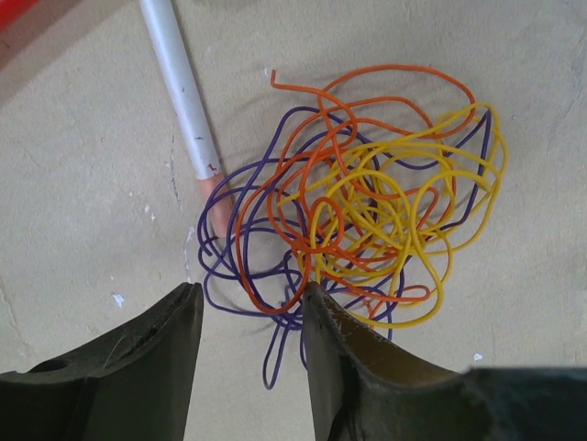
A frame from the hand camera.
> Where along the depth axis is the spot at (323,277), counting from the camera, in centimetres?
approximately 19.5 centimetres
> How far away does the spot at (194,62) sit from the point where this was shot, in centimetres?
approximately 17.8 centimetres
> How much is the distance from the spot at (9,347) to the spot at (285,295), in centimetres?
approximately 15.6 centimetres
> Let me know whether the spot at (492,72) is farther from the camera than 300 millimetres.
no
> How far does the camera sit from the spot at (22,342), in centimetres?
approximately 20.8 centimetres
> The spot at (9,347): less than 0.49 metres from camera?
yes
